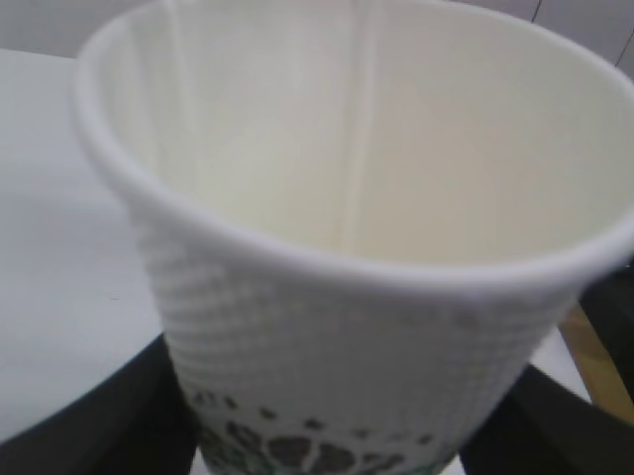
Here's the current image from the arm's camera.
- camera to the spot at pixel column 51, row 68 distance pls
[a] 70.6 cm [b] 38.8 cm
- [b] 38.8 cm
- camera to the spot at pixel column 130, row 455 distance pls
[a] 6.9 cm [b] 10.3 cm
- [a] 6.9 cm
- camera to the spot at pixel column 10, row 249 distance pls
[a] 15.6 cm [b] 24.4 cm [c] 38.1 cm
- [b] 24.4 cm
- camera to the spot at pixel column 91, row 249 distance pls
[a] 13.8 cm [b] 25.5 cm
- [b] 25.5 cm
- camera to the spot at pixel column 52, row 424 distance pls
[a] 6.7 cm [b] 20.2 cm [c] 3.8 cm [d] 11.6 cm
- [a] 6.7 cm
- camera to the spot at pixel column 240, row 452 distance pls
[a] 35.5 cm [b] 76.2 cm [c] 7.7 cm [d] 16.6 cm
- [c] 7.7 cm
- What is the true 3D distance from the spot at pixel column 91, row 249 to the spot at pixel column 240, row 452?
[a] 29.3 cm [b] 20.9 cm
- [b] 20.9 cm
